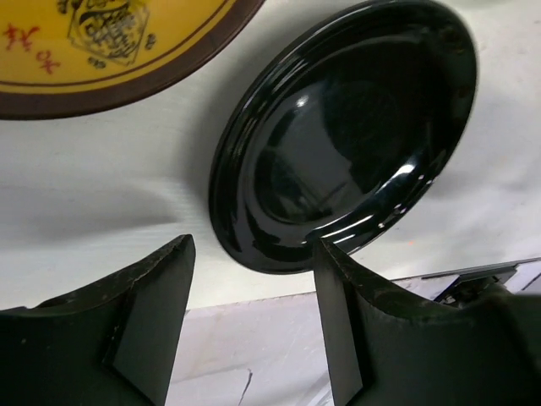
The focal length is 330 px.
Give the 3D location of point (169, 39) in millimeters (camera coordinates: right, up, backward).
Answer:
(-28, 50, -98)

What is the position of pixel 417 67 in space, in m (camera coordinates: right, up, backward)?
(0.070, 0.064, -0.151)

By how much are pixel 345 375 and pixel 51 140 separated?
0.119m

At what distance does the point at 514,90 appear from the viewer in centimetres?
21.6

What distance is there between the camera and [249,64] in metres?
0.126

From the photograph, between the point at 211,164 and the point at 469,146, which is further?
the point at 469,146

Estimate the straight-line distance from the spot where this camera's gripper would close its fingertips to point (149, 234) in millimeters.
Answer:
51

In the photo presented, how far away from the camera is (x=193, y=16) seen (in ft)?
0.318

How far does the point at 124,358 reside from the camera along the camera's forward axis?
0.077 m

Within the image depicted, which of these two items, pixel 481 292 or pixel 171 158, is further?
pixel 481 292

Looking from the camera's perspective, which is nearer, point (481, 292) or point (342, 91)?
point (342, 91)

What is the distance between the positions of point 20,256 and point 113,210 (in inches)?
1.65

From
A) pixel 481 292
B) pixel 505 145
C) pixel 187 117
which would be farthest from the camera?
pixel 481 292

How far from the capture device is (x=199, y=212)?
16.4 cm

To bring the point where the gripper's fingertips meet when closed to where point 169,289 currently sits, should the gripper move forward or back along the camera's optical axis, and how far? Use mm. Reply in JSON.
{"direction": "back", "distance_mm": 38}

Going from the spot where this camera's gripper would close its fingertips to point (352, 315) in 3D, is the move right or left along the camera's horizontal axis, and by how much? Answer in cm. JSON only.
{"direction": "right", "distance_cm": 2.7}

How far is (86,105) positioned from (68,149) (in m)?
0.030

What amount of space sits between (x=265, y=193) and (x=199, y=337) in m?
0.136

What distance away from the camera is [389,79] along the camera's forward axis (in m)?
0.154

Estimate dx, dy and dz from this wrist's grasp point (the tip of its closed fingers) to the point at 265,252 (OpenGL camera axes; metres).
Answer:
(0.006, -0.010, -0.040)

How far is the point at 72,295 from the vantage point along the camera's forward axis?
3.17 inches

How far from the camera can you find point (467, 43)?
0.143 meters

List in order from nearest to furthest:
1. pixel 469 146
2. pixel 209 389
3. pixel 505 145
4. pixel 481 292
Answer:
pixel 469 146
pixel 505 145
pixel 209 389
pixel 481 292

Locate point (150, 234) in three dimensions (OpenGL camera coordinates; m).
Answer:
(-0.055, -0.014, -0.159)

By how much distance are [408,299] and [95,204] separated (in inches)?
4.76

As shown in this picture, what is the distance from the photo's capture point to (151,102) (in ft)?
0.392

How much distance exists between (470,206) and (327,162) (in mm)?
207
